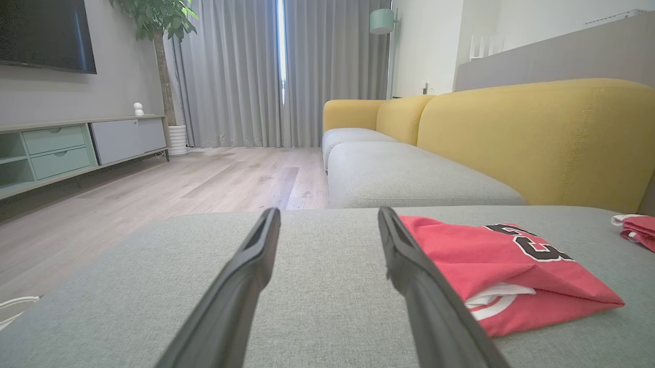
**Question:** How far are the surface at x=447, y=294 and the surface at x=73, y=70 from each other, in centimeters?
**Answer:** 281.1 cm

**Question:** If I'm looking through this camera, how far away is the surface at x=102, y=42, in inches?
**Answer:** 84.3 in

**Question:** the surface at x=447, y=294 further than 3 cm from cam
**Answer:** Yes

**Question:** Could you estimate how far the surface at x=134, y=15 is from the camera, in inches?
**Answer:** 94.3 in

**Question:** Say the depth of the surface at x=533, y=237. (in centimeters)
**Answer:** 30.5 cm

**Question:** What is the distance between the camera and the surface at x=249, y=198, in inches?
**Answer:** 64.8 in

